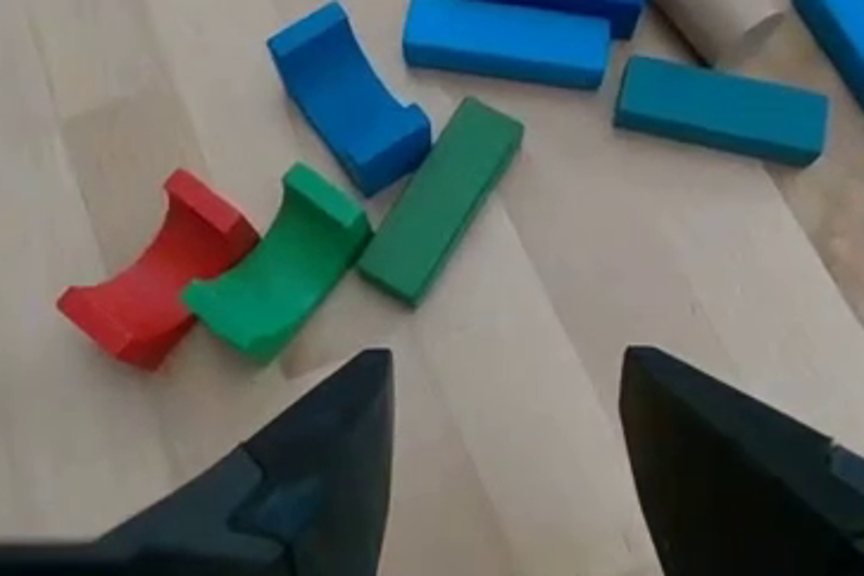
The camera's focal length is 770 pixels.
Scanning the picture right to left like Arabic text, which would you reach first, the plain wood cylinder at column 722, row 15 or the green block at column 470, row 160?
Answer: The plain wood cylinder
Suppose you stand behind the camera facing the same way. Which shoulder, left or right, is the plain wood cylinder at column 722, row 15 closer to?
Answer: Right
